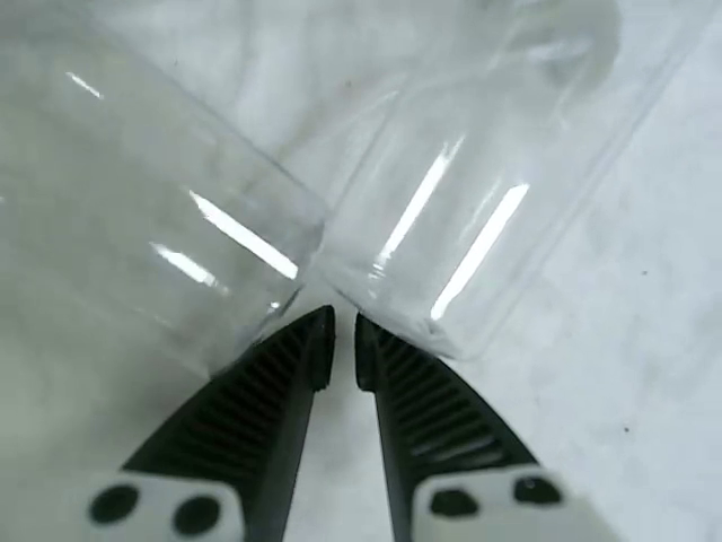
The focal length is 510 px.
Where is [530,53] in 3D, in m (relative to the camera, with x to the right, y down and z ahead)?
(0.046, -0.064, 0.150)

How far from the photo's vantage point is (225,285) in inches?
5.48

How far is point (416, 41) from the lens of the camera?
14.5 cm

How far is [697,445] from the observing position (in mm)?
151

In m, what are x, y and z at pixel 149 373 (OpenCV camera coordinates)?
(-0.057, 0.026, 0.131)

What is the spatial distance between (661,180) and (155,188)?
0.146 metres

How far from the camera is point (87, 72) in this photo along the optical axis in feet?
0.428

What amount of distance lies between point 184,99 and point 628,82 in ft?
0.424

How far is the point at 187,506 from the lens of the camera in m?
0.073

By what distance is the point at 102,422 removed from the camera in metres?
0.127

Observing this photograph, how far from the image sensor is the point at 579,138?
150mm

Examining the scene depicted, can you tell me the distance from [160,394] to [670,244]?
0.496 feet

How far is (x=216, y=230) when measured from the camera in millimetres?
137

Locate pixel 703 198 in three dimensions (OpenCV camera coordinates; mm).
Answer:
(102, -23, 157)

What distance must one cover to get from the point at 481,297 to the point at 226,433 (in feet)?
0.257

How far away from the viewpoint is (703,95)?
16.0cm

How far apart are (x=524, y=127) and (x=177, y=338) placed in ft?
0.369

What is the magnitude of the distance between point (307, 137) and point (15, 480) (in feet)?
0.366
